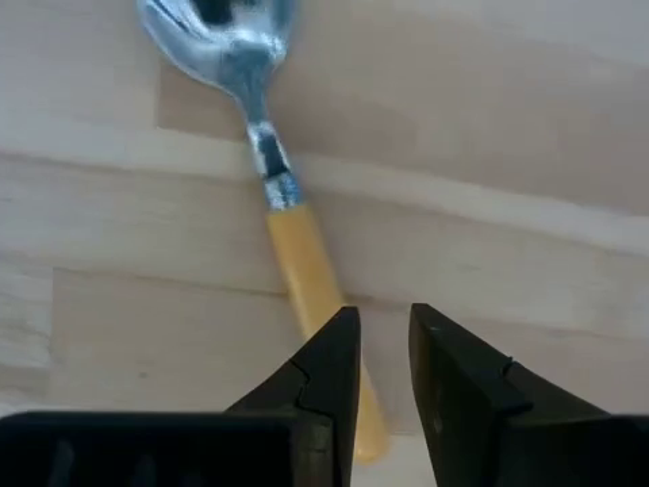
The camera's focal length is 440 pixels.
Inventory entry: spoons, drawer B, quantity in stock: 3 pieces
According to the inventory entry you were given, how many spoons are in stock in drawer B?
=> The entry lists 3 pieces in stock.
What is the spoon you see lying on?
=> A wooden surface
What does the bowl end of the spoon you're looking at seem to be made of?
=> Shiny metal
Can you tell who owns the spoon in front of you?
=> No, I can't tell
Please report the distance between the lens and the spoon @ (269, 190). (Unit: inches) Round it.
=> roughly 5 in
